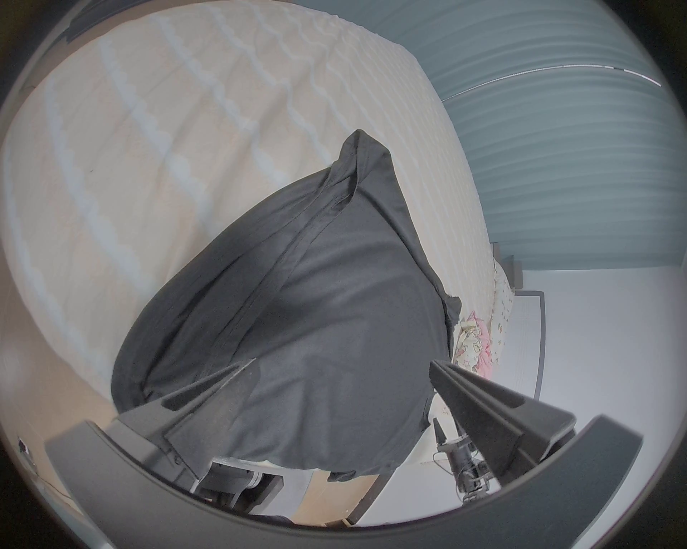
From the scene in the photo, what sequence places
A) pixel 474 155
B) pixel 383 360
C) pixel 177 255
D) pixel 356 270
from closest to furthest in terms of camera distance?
pixel 177 255 → pixel 356 270 → pixel 383 360 → pixel 474 155

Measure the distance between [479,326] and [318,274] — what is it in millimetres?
695

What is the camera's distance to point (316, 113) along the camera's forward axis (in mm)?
185

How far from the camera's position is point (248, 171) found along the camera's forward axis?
0.141 meters

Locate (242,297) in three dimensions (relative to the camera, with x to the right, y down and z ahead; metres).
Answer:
(-0.078, 0.018, 0.135)

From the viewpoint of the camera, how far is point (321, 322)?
0.612ft

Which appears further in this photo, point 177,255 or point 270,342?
point 270,342

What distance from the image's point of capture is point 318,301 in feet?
0.610

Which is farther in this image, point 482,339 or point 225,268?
point 482,339

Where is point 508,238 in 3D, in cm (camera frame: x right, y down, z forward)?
(154.0, -32.9, 134.4)

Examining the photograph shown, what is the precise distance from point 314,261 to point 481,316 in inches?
39.23

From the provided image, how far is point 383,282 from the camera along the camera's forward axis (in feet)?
0.833

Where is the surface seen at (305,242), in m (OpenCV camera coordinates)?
(-0.035, -0.031, 0.177)

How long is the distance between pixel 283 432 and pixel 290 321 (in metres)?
0.119

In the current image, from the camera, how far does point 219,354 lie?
0.120m

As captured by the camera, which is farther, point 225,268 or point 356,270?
point 356,270

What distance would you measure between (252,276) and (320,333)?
0.090m

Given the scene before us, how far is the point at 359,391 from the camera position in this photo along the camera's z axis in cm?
22.0

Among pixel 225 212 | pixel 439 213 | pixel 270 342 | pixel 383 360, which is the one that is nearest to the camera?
pixel 225 212

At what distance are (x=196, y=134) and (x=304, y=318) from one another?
0.195 meters

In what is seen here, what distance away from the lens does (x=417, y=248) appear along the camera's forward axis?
0.308 meters

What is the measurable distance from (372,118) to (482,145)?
1346 millimetres

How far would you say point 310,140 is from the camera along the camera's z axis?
0.594 feet
